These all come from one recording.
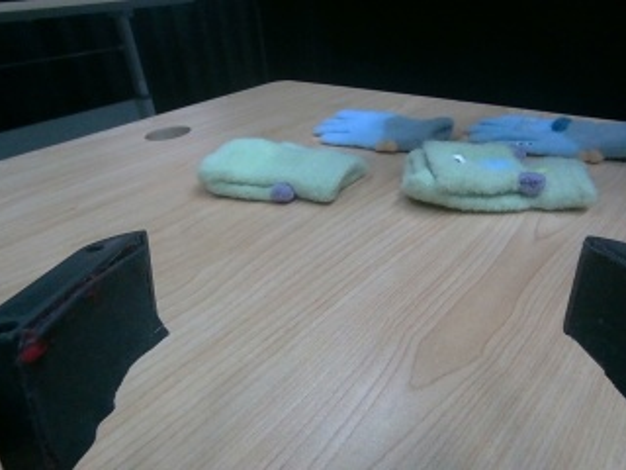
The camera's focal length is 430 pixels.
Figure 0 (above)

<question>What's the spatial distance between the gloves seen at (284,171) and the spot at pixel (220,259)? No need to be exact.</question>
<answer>Looks like 0.09 m.</answer>
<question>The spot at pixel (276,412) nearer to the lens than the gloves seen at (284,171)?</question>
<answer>yes</answer>
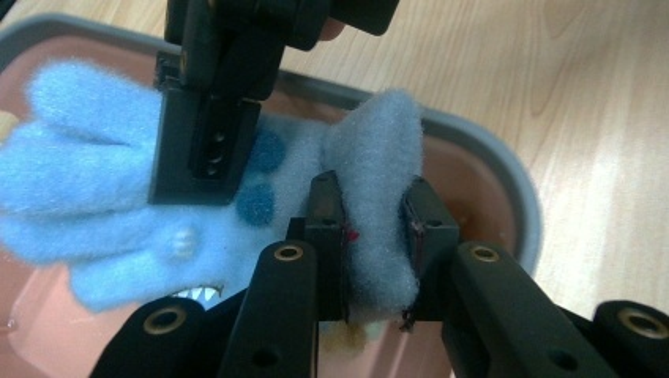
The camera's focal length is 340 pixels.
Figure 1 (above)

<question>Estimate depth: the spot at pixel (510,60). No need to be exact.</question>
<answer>0.22 m.</answer>
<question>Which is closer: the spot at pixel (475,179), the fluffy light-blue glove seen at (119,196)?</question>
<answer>Should be the fluffy light-blue glove seen at (119,196).</answer>
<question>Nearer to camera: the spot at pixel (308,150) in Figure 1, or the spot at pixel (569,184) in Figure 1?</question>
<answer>It's the spot at pixel (308,150) in Figure 1.</answer>
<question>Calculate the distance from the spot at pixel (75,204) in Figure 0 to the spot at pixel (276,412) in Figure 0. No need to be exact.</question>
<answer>About 0.26 m apart.</answer>
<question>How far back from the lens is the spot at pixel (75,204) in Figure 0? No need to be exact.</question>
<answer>It's roughly 0.33 m from the lens.</answer>
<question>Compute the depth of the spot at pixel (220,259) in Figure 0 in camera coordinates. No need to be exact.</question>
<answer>0.24 m.</answer>
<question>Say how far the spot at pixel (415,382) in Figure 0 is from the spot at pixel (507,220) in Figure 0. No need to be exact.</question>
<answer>My estimate is 0.14 m.</answer>
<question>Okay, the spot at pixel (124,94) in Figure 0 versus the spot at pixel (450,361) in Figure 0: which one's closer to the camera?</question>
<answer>Closer: the spot at pixel (450,361) in Figure 0</answer>
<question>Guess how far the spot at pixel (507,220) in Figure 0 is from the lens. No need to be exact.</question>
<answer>Close to 0.25 m.</answer>
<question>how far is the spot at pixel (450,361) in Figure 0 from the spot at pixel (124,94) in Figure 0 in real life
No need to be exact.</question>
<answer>Roughly 1.82 m in a straight line.</answer>
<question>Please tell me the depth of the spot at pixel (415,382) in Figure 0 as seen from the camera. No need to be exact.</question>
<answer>Depth: 0.16 m.</answer>
